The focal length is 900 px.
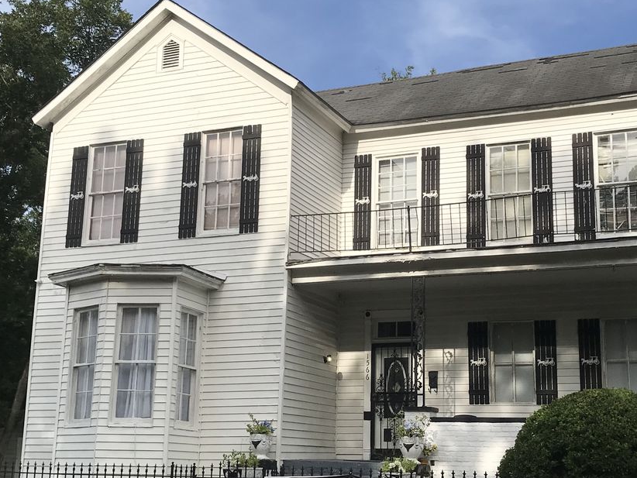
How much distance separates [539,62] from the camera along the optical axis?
19.5 metres

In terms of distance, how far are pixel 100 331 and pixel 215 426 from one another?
2549 mm

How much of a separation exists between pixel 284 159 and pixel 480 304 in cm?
440

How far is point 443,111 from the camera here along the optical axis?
57.0ft

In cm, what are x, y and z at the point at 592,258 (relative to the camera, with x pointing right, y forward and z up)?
(424, 1372, -30)

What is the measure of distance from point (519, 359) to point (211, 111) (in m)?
7.31

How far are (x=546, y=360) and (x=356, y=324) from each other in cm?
373

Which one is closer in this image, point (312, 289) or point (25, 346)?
point (312, 289)

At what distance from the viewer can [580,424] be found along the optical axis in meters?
11.6

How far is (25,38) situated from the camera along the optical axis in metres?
26.5

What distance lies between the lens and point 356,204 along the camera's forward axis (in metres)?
17.5

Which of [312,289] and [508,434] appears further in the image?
[312,289]

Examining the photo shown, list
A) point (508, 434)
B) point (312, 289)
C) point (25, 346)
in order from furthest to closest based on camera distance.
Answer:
point (25, 346), point (312, 289), point (508, 434)

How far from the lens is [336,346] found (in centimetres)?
1722

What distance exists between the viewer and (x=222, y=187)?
1672cm

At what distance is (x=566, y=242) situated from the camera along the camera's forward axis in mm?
14005

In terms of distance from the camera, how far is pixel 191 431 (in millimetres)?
15311

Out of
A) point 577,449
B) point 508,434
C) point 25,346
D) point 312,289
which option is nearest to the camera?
point 577,449

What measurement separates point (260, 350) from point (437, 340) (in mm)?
3323

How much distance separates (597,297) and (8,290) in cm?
1824

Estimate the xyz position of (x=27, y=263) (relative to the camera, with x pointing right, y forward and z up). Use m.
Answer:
(-8.73, 27.31, -0.75)

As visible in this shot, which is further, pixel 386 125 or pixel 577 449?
pixel 386 125

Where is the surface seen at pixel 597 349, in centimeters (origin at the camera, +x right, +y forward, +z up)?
(477, 1509, -189)
